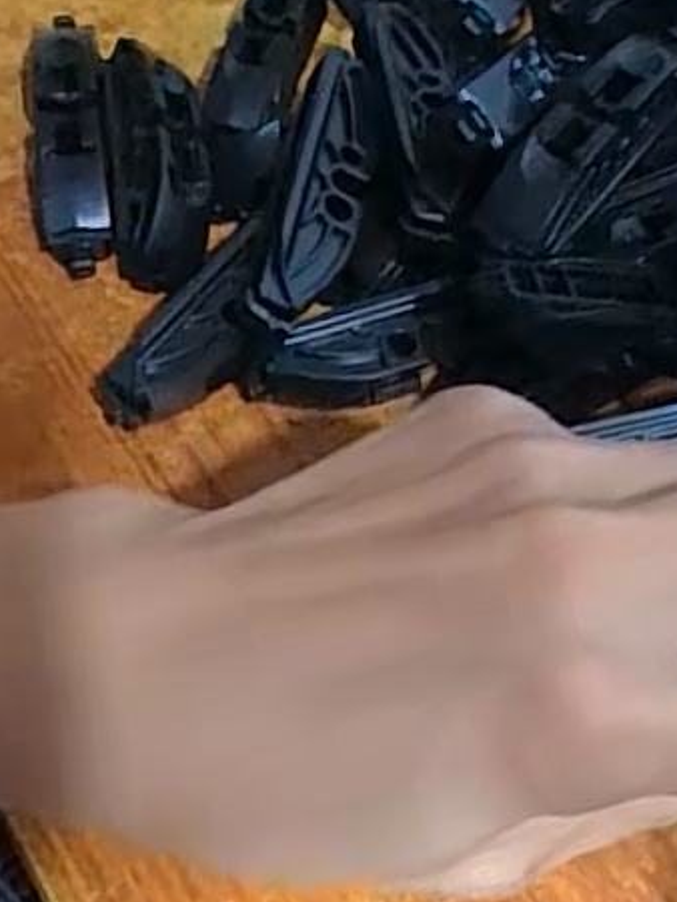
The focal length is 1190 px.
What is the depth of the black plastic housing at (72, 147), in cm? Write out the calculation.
Edge pixels: (57, 18), (73, 278)
Actual span ≈ 6.6 cm
Apparent span = √((73 - 57)² + (278 - 18)²) = 260 px
Depth = focal length · actual span / apparent span = 1190 · 6.6 / 260 = 30.2 cm
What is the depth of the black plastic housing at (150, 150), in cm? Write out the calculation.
Edge pixels: (143, 45), (161, 293)
Actual span ≈ 6.1 cm
Apparent span = √((161 - 143)² + (293 - 45)²) = 249 px
Depth = focal length · actual span / apparent span = 1190 · 6.1 / 249 = 29.2 cm
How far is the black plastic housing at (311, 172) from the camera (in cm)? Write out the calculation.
Edge pixels: (358, 62), (284, 331)
Actual span ≈ 6.3 cm
Apparent span = √((358 - 284)² + (331 - 62)²) = 279 px
Depth = focal length · actual span / apparent span = 1190 · 6.3 / 279 = 26.9 cm
